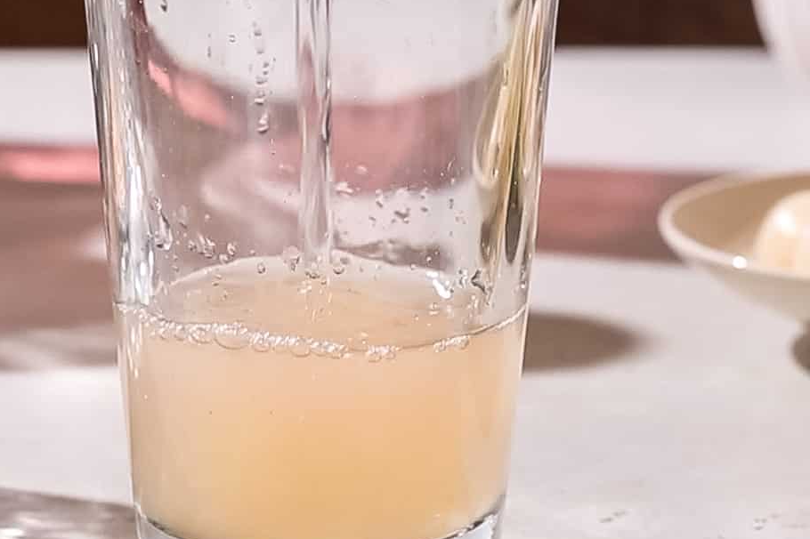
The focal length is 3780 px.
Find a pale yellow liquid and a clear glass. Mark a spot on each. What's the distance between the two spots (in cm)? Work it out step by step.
Pale yellow liquid: pixel (317, 409), depth ≈ 61.7 cm
Clear glass: pixel (425, 131), depth ≈ 62.4 cm
Gap across the image ≈ 4.8 cm
Depth gap = 62.4 - 61.7 = 0.7 cm
Straight-line distance = √(gap across the image² + depth gap²) = √(4.8² + 0.7²) = 4.9 cm
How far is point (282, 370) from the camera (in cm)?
61.8
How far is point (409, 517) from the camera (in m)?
0.62
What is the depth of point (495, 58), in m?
0.62
